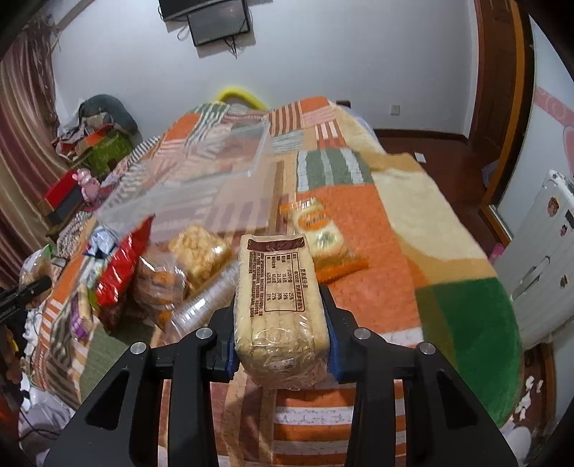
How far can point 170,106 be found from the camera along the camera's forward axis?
1.339 metres

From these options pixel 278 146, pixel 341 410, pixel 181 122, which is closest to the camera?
pixel 341 410

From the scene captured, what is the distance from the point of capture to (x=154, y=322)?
167mm

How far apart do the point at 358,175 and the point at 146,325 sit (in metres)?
0.293

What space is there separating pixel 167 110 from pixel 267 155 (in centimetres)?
166.6

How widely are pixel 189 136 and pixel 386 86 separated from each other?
149.0 centimetres

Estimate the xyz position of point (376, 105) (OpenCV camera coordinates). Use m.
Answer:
(0.745, -1.036, 1.382)

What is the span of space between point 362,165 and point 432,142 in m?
1.860

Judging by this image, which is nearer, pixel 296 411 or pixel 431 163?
pixel 296 411

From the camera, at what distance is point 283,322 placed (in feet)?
0.273

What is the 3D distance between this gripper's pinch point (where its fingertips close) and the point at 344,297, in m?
0.054

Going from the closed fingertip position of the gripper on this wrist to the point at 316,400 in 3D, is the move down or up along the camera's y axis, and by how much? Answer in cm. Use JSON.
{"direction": "down", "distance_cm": 6.0}

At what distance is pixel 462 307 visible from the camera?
0.123 meters

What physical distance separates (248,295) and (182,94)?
1.777 m

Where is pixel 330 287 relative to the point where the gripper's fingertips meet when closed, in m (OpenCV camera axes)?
(0.037, 0.001, 0.036)

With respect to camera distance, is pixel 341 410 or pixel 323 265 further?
pixel 323 265

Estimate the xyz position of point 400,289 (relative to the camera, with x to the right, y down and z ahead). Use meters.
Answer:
(0.091, 0.038, 0.148)

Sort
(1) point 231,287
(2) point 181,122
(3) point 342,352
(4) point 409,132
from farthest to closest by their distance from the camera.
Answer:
(4) point 409,132
(2) point 181,122
(1) point 231,287
(3) point 342,352

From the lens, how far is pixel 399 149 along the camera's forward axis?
141.8 centimetres

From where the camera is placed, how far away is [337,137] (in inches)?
19.43

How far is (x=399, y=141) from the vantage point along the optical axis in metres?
1.493

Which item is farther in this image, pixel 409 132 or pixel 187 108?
pixel 409 132

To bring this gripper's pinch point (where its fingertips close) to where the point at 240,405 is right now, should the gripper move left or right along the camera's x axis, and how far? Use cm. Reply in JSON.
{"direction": "left", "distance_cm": 2.6}

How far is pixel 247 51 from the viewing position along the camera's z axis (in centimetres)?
109.7

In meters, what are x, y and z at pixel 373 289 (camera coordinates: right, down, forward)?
(0.070, 0.038, 0.154)

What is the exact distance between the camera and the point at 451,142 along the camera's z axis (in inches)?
57.08

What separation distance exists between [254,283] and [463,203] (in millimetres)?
1455
